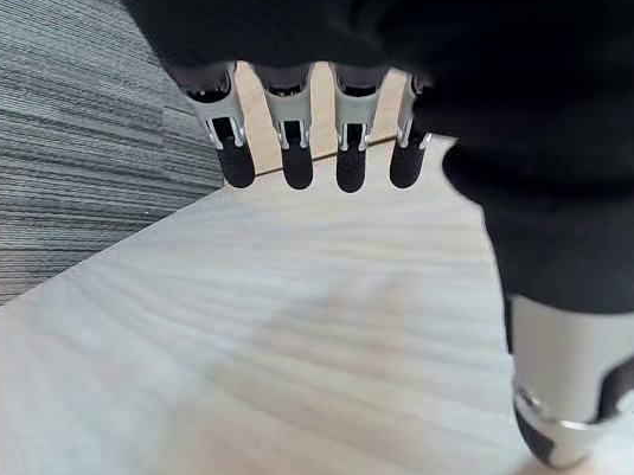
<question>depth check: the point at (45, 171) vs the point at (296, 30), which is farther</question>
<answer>the point at (45, 171)</answer>
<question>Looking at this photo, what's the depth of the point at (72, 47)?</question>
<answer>61.5 cm</answer>
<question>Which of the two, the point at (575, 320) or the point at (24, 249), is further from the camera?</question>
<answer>the point at (24, 249)</answer>
